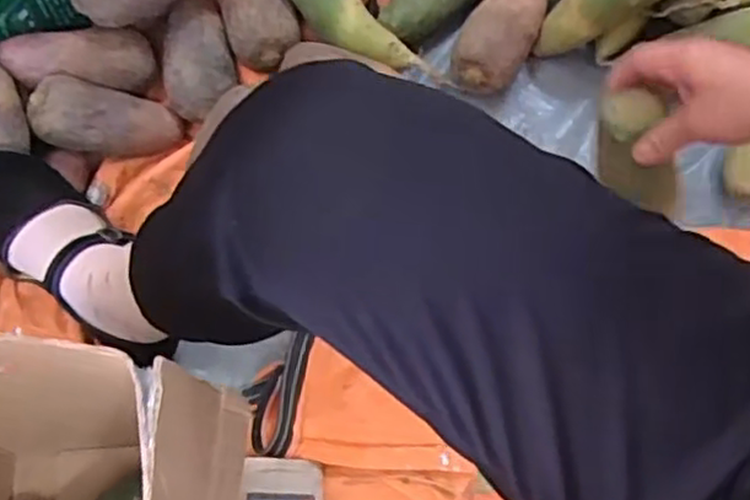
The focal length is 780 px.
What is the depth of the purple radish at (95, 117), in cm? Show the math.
Opposite edges: (28, 97), (180, 143)
Real span ≈ 14.9 cm
Apparent span = sqrt((180 - 28)^2 + (143 - 97)^2) = 159 px
Depth = focal length * real span / apparent span = 780 * 14.9 / 159 = 73.1 cm
